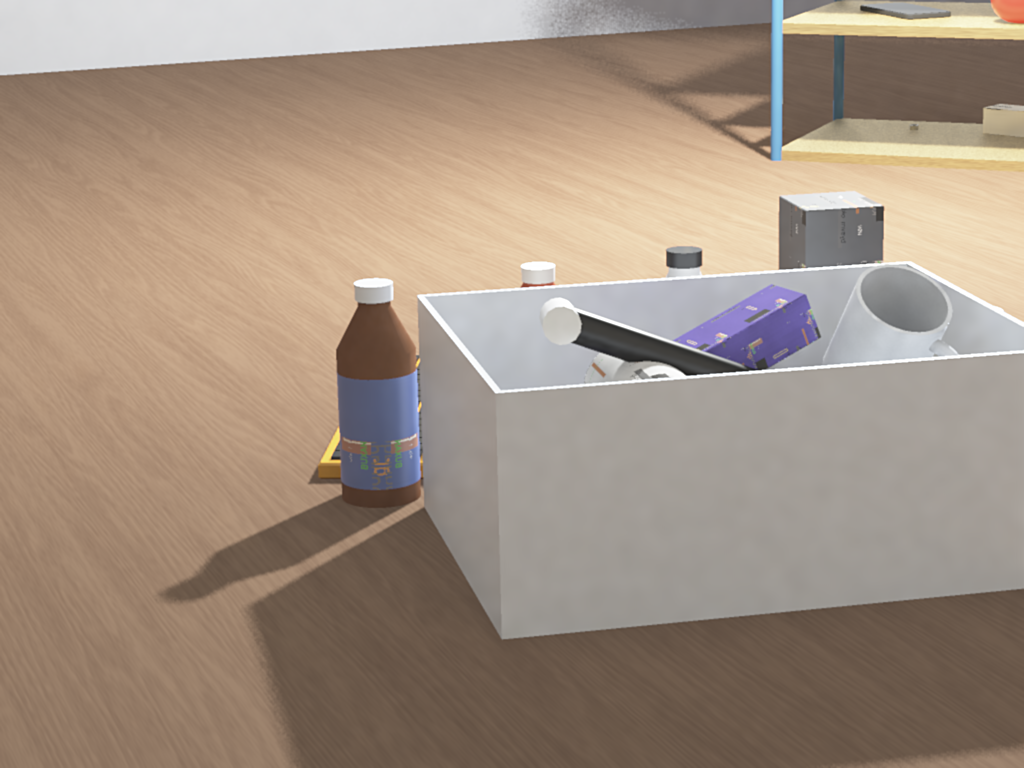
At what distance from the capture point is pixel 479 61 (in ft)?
15.007

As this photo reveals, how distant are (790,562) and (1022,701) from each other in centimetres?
21.1

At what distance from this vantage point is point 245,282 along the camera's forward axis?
105.84 inches

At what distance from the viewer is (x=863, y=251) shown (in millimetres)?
2016

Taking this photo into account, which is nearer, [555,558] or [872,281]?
[555,558]

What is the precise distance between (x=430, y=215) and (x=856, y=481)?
1.508 meters

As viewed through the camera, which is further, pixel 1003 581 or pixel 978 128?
pixel 978 128

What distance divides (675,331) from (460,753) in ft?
1.828

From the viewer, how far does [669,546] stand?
1595 millimetres

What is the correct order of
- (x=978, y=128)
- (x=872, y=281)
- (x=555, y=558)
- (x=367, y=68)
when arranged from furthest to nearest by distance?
(x=367, y=68)
(x=978, y=128)
(x=872, y=281)
(x=555, y=558)

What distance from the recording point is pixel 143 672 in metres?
1.544

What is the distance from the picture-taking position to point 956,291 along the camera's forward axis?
180.4cm

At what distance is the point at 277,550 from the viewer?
5.825 ft

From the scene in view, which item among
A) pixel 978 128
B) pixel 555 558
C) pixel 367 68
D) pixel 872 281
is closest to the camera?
pixel 555 558

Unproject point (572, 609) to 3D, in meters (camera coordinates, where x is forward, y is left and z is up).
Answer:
(1.592, -0.040, -0.151)

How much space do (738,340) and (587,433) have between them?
0.199 meters

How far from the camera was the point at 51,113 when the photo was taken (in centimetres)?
402.5

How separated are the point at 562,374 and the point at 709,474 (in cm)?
29.7

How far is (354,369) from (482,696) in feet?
1.388

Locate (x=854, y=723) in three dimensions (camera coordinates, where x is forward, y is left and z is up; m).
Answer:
(1.437, -0.207, -0.205)

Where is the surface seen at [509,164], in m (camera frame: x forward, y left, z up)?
(3.420, 0.004, 0.315)

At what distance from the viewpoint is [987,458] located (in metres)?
1.628
